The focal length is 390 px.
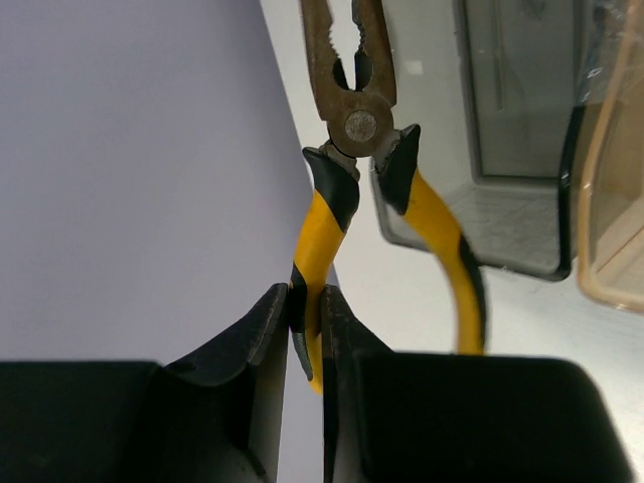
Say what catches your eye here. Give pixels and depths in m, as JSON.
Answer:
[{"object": "amber bin", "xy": [616, 201], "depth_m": 0.110}, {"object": "combination pliers", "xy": [362, 126], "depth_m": 0.105}, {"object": "smoky grey bin", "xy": [523, 216], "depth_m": 0.172}]

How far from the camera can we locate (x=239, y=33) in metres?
0.31

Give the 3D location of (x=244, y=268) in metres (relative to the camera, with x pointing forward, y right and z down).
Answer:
(0.345, -0.065, 0.018)

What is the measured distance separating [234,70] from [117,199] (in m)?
0.14

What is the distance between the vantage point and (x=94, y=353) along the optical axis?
287mm

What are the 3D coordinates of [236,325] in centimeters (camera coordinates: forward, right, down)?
(10.2, -2.1, 2.0)

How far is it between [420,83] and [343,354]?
0.563 feet

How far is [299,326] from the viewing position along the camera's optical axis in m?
0.14

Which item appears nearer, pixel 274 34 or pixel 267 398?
pixel 267 398

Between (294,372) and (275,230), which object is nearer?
(275,230)

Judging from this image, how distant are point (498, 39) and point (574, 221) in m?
0.10

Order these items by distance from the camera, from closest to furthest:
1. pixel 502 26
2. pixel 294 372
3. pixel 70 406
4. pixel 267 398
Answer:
1. pixel 70 406
2. pixel 267 398
3. pixel 502 26
4. pixel 294 372

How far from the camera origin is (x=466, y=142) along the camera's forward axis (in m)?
0.20

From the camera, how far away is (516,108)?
170 millimetres

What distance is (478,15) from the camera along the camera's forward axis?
0.17m

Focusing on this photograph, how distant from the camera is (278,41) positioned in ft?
0.93

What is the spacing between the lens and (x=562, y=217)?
0.11 m

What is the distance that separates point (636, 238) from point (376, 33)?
9.4cm
